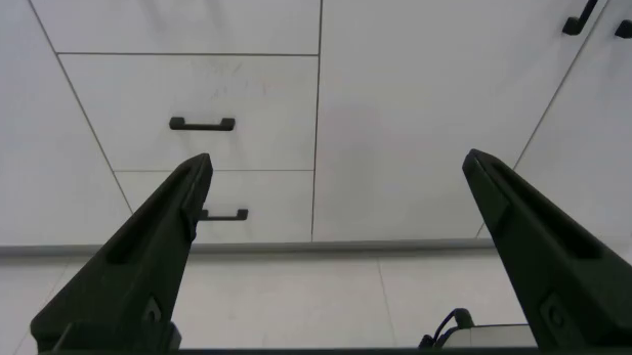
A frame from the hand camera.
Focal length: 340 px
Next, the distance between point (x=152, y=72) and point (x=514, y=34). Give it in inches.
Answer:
20.9 in
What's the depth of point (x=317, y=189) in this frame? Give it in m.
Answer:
0.654 m
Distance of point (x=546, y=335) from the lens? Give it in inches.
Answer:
3.4 in
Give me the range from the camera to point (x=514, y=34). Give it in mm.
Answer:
483 mm
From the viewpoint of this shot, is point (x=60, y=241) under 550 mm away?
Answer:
No
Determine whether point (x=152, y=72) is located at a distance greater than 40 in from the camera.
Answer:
No
